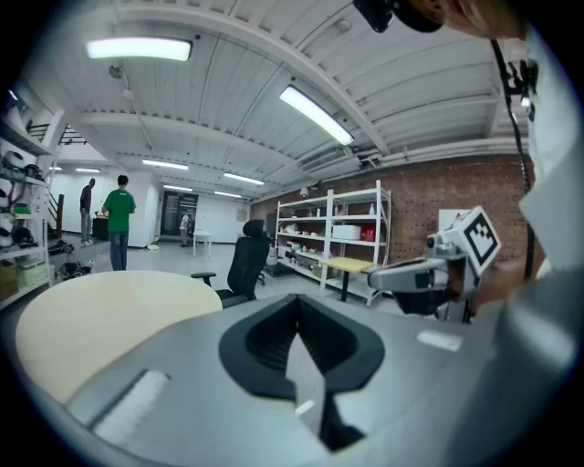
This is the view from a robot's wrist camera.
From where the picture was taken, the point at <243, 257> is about 121 centimetres away.
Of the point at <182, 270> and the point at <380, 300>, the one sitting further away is the point at <182, 270>.
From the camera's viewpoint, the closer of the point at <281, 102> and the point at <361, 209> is the point at <281, 102>.
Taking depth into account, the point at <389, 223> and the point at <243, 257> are 236 centimetres apart.
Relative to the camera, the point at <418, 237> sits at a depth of 181 centimetres.
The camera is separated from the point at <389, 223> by 212 centimetres.
